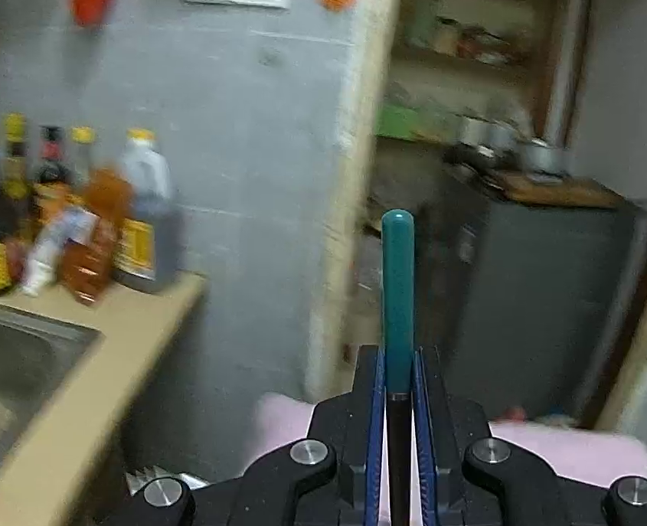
the camera and the teal-handled utensil near (x=398, y=289) less than 18 cm apart?
A) Yes
B) No
Answer: A
From where this photo was taken, how far away is the spot at (x=58, y=125)?
A) 72.9 cm
B) 152.9 cm
C) 16.6 cm
D) 34.8 cm
Answer: A
The spot at (x=579, y=203) nearer to the lens than the spot at (x=45, y=100)?
A) No
B) Yes
Answer: A
Which of the spot at (x=289, y=40) or the spot at (x=612, y=151) is the shorter distance from the camera?
A) the spot at (x=289, y=40)
B) the spot at (x=612, y=151)
Answer: A
The spot at (x=400, y=50) — depth?
A) 185.6 cm
B) 97.2 cm
Answer: A
